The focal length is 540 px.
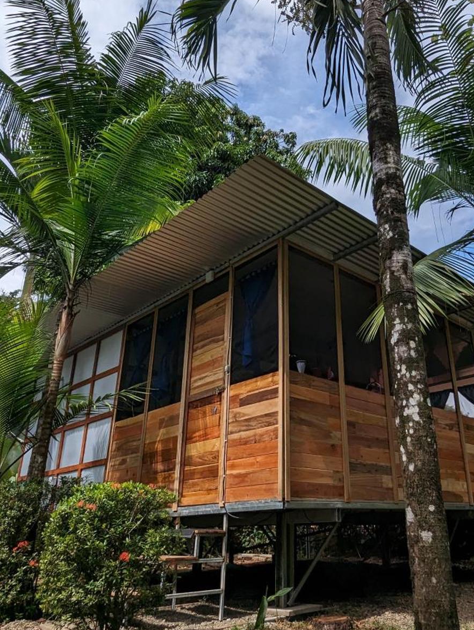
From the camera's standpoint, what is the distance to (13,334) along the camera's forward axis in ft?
22.7

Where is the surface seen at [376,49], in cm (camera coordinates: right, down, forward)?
(90, -171, 332)

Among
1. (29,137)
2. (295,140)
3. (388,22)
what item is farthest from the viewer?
(295,140)

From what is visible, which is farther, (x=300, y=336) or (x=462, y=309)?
(x=462, y=309)

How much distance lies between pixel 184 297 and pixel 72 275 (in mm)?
1632

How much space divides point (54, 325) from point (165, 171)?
15.7 feet

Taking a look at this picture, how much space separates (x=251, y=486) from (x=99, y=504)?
178 cm

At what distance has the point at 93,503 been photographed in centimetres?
448

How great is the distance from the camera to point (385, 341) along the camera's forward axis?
7.04m

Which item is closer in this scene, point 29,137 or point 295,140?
point 29,137

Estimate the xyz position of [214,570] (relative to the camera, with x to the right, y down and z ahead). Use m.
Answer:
(-0.34, 4.38, 9.57)

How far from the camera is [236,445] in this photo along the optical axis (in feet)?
19.9

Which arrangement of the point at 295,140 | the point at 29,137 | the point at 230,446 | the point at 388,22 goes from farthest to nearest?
the point at 295,140 → the point at 29,137 → the point at 230,446 → the point at 388,22

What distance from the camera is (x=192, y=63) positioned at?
490 cm

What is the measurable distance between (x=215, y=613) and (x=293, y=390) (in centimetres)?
280

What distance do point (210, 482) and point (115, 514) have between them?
2.03m

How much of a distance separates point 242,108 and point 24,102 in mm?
10799

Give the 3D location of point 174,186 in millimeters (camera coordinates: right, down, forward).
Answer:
(-814, -1726, 7274)

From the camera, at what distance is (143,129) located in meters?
6.52

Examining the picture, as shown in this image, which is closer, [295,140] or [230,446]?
[230,446]

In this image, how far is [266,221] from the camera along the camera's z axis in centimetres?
610

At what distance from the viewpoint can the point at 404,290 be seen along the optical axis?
281 centimetres

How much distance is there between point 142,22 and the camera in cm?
810
